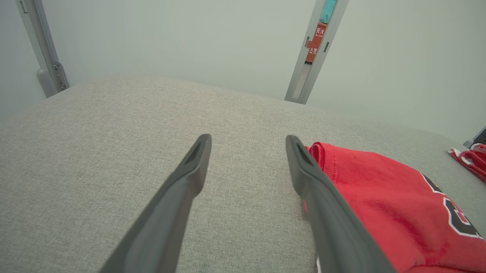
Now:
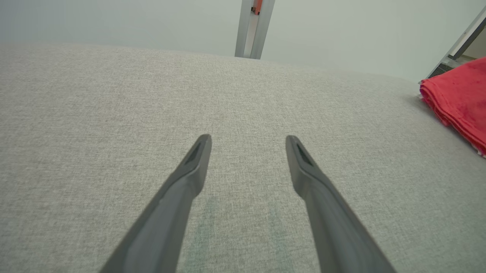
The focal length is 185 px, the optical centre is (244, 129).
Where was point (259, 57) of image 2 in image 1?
[304, 102]
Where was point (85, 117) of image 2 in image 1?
[207, 128]
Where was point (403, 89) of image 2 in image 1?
[434, 143]
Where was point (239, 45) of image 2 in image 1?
[289, 90]
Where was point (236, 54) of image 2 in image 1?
[285, 98]
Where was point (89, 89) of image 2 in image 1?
[205, 113]
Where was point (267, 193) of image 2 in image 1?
hidden
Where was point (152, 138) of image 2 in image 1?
[245, 146]
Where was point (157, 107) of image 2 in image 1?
[245, 129]
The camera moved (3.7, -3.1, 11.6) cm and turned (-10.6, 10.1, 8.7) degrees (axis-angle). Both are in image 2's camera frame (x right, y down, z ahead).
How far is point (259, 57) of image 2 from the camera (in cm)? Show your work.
In image 1: (304, 102)
Lens distortion: small
Without the rotation = (304, 102) rotated by (10.6, -10.1, -8.7) degrees = (264, 61)
Parallax in x = 264 - 259 = 5 px, too small to triangulate
Depth by eye ≈ 67.8 cm
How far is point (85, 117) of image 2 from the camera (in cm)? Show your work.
In image 1: (207, 128)
Lens distortion: too large to triangulate
Depth by eye ≈ 17.4 cm
